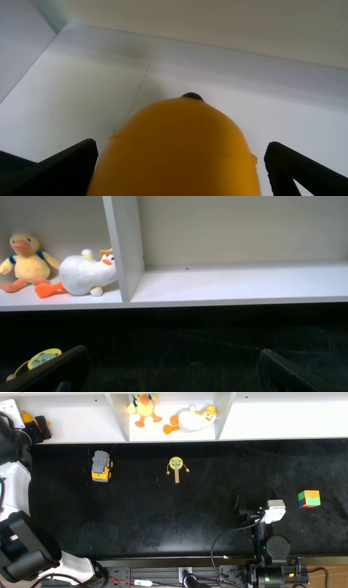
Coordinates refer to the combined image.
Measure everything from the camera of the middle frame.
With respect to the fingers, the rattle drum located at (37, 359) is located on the left.
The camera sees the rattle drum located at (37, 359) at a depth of twelve inches.
